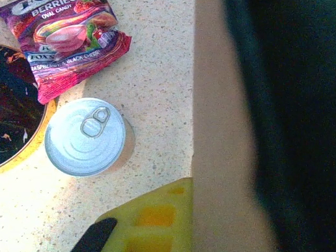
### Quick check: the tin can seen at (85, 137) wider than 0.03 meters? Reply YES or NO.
YES

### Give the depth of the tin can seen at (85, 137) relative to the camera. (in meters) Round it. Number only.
0.24

